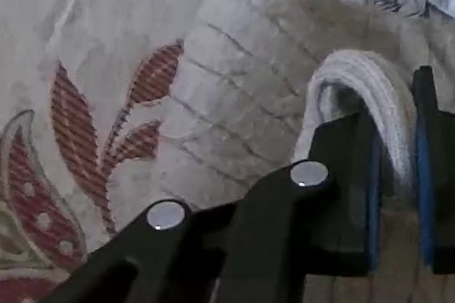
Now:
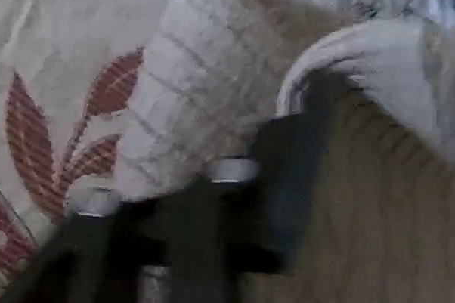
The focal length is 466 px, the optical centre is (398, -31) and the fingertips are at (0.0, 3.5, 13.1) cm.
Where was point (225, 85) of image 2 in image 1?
[263, 67]
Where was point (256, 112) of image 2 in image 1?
[295, 93]
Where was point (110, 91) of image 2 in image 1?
[151, 80]
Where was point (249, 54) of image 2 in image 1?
[286, 37]
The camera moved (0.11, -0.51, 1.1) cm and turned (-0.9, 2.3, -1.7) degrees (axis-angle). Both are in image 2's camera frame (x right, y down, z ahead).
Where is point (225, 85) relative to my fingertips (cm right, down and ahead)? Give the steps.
Match in image 1: (263, 67)
Lens distortion: too large to triangulate
Depth ≈ 11.3 cm
Right of the camera ≈ -4.5 cm
Down from the camera ≈ 3.0 cm
From the fingertips = (right, down, depth) - fingertips = (-4.5, 3.0, 11.3) - (0.0, 3.5, 13.1) = (-4.5, -0.5, -1.8) cm
Would closing now pinch that exact spot? maybe
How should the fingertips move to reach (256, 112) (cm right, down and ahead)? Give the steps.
Match in image 1: (295, 93)
Lens distortion: too large to triangulate
Depth ≈ 11.7 cm
Right of the camera ≈ -3.8 cm
Down from the camera ≈ 3.8 cm
From the fingertips = (right, down, depth) - fingertips = (-3.8, 3.8, 11.7) - (0.0, 3.5, 13.1) = (-3.8, 0.3, -1.4) cm
Would closing now pinch that exact spot? maybe
